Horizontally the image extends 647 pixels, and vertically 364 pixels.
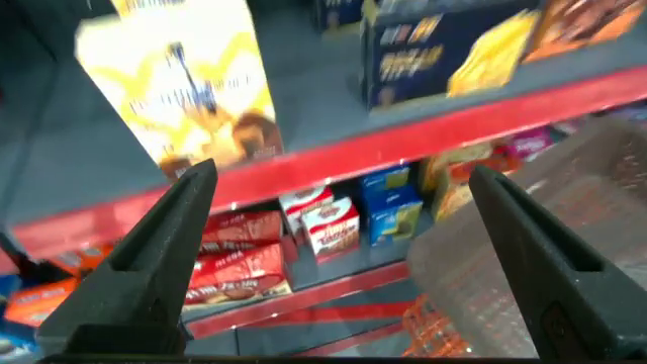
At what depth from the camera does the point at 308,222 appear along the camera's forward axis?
60.1 cm

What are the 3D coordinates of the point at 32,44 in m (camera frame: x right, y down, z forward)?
(-0.390, -0.183, 0.446)

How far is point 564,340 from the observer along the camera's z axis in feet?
0.25

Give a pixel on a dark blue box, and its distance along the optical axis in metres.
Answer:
(456, 51), 0.315 metres

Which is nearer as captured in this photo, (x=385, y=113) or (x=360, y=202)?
(x=385, y=113)

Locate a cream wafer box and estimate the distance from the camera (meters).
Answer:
(182, 86), 0.240 meters

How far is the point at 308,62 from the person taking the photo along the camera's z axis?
0.42 meters

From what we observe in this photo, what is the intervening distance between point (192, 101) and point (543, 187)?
39.5cm

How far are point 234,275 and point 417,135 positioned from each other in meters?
0.40

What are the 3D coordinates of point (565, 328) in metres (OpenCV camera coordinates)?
(0.056, 0.034, 0.075)

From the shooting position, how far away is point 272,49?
44.1 cm

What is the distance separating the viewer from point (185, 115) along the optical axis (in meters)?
0.26

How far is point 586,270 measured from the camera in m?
0.08

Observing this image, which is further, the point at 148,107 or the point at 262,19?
the point at 262,19

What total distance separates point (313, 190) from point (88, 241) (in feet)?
1.26

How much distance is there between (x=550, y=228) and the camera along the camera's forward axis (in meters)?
0.09

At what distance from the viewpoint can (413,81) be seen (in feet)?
1.10

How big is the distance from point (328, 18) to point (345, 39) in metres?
0.04

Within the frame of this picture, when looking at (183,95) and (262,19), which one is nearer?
(183,95)
